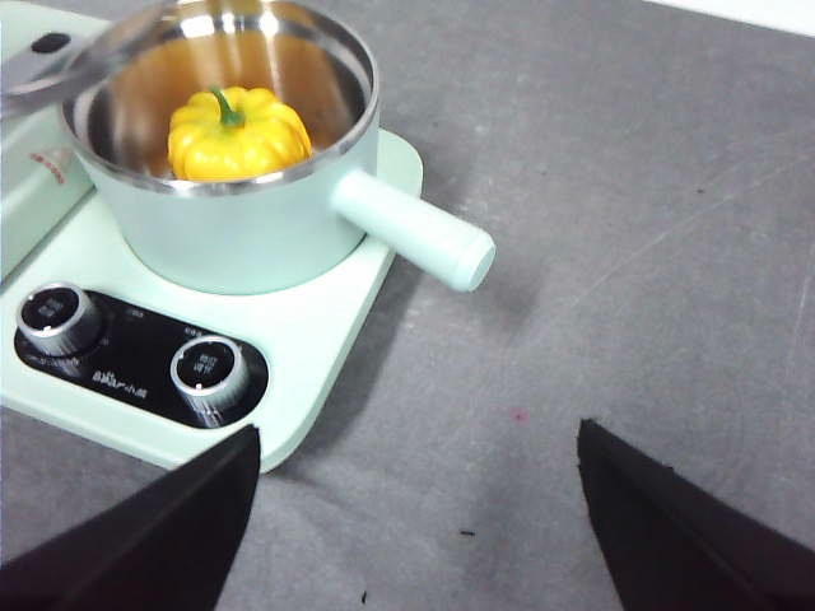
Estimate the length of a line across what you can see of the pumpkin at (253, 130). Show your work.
Real span: about 7.6 cm
Opposite edges: (167, 143), (303, 124)
Span in the image = sqrt((303 - 167)^2 + (143 - 124)^2) = 137 px
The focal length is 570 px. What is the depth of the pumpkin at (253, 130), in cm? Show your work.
Depth = focal length * real span / span in the image = 570 * 7.6 / 137 = 31.6 cm
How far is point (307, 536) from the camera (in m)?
0.31
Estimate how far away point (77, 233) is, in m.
0.34
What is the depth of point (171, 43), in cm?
33.4
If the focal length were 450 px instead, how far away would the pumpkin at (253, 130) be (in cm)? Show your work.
Depth = focal length * real span / span in the image = 450 * 7.6 / 137 = 25.0 cm
